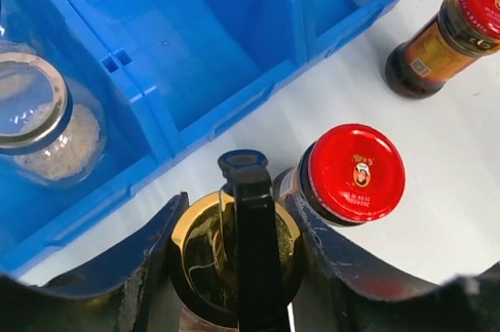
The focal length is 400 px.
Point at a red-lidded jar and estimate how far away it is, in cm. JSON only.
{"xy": [349, 176], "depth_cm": 25.6}
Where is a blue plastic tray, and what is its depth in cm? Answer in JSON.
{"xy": [185, 12], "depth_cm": 42.2}
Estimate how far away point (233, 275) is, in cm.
10.7
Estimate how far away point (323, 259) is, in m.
0.086
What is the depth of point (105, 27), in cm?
28.2
